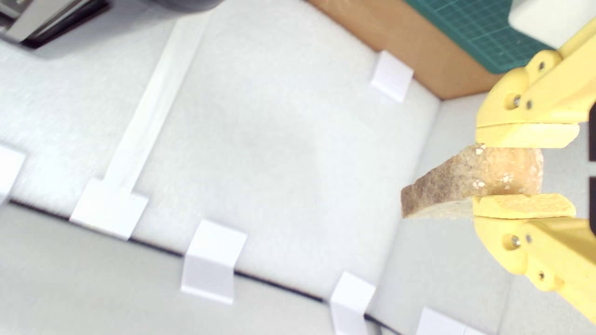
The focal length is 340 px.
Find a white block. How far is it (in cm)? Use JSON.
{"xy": [392, 77], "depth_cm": 57.9}
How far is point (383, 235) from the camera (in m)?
0.597
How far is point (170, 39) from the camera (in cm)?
44.8
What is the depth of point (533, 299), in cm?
41.5
